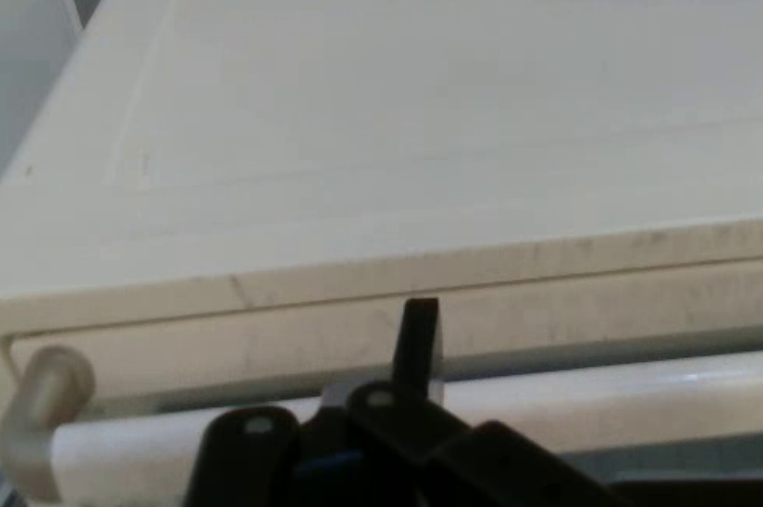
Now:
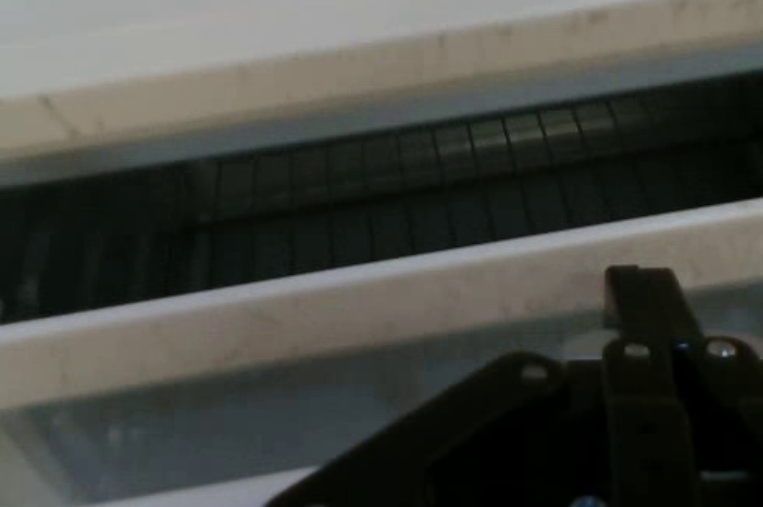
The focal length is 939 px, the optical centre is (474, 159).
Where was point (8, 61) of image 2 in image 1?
[204, 246]
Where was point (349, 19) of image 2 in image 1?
[465, 226]
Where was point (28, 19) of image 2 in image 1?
[216, 211]
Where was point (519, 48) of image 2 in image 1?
[596, 257]
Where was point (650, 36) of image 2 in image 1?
[699, 252]
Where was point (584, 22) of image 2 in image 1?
[648, 240]
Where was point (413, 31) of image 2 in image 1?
[515, 240]
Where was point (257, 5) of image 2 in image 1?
[393, 209]
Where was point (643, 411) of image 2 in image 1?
on the gripper
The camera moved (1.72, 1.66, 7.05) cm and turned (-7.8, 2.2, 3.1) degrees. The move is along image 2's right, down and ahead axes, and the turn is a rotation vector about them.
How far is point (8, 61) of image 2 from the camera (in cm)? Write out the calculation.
Match in image 1: (204, 246)
Lens distortion: small
Without the rotation = (204, 246) rotated by (7.8, -2.2, -3.1) degrees = (167, 134)
Disparity in x = 167 - 8 = 159 px
Pixels from centre = 167 - 474 = -307 px
Depth = (focal length × move right - pixels from centre × move ahead) / disparity = (939 × 1.72 - (-307) × 7.05) / 159 = (1615.08 - (-2164.35)) / 159 = 3779.43 / 159 = 23.8 cm
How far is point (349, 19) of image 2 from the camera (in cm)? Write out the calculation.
Match in image 1: (465, 226)
Lens distortion: small
Without the rotation = (465, 226) rotated by (7.8, -2.2, -3.1) degrees = (429, 99)
Disparity in x = 429 - 349 = 80 px
Pixels from centre = 429 - 474 = -45 px
Depth = (focal length × move right - pixels from centre × move ahead) / disparity = (939 × 1.72 - (-45) × 7.05) / 80 = (1615.08 - (-317.25)) / 80 = 1932.33 / 80 = 24.2 cm
